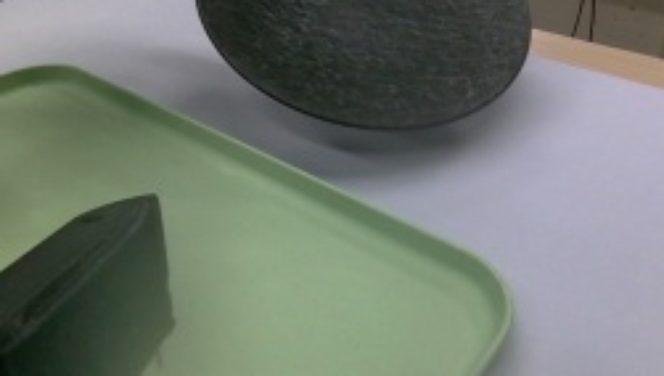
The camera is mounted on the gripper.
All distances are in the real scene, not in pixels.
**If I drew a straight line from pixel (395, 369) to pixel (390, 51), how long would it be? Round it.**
approx. 8 inches

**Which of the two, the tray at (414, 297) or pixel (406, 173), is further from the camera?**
pixel (406, 173)

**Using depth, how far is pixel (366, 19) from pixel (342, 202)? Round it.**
approx. 6 inches

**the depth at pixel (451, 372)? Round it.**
approx. 8 inches

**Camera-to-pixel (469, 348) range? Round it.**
approx. 9 inches

